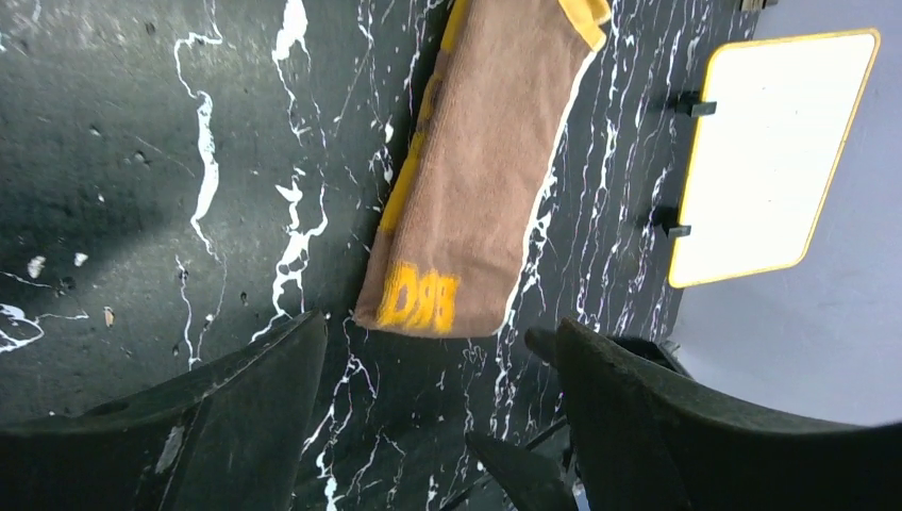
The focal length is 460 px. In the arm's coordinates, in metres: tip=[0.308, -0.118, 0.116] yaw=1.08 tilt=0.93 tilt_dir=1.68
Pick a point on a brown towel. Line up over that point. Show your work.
Brown towel: pixel (521, 45)
Going straight down, the gripper lands at: (280, 243)
Gap right in the image ≈ 0.156 m
Gap up in the image ≈ 0.087 m
Image right, in the arm's axes = (cos(yaw), sin(yaw)) = (cos(1.08), sin(1.08)) = (0.471, 0.882)
Image up, in the arm's axes = (-sin(yaw), cos(yaw)) = (-0.882, 0.471)
Move = gap right × image right + gap up × image up = 0.156 × (0.471, 0.882) + 0.087 × (-0.882, 0.471) = (-0.003, 0.179) m
New position = tip + move = (0.308, -0.118) + (-0.003, 0.179) = (0.305, 0.061) m
Length of the move = √((-0.003)² + 0.179²) = 0.179 m
Lined up before moving (within 0.02 m)? 0.179 ≥ 0.02, so no
